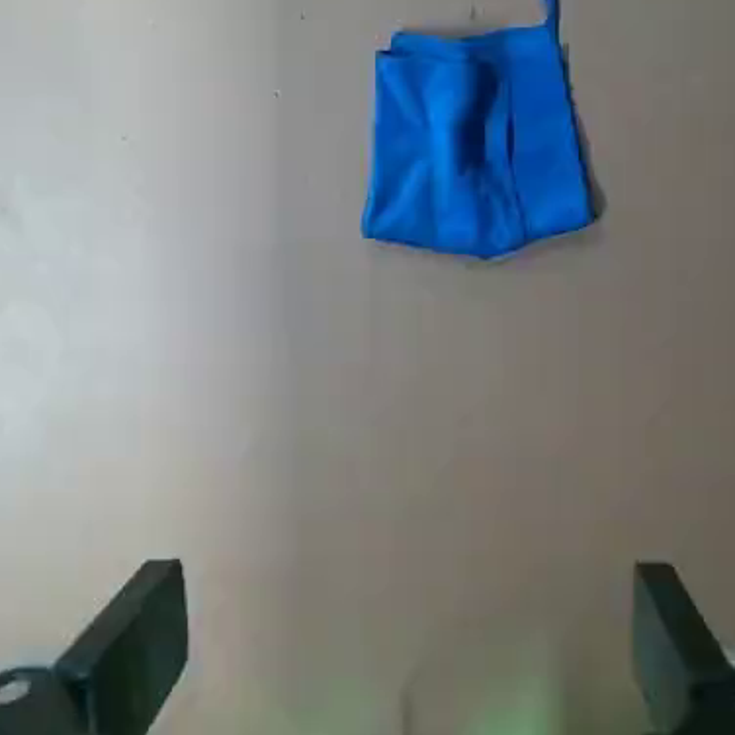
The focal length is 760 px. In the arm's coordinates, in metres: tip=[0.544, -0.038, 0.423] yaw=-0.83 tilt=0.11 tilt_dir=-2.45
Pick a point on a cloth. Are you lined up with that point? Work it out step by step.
Cloth: at (477, 169)
Spot straight below the gripper: (449, 253)
Error right in the image ≈ 0.020 m
Error up in the image ≈ 0.060 m
Image right, in the arm's axes = (cos(yaw), sin(yaw)) = (cos(-0.83), sin(-0.83)) = (0.675, -0.738)
Image up, in the arm's axes = (-sin(yaw), cos(yaw)) = (0.738, 0.675)
Move = error right × image right + error up × image up = 0.020 × (0.675, -0.738) + 0.060 × (0.738, 0.675) = (0.058, 0.026) m
Target = tip + move = (0.544, -0.038) + (0.058, 0.026) = (0.602, -0.012) m
Distance to move = √(0.058² + 0.026²) = 0.064 m
Lined up (within 0.02 m)? 0.064 ≥ 0.02, so no
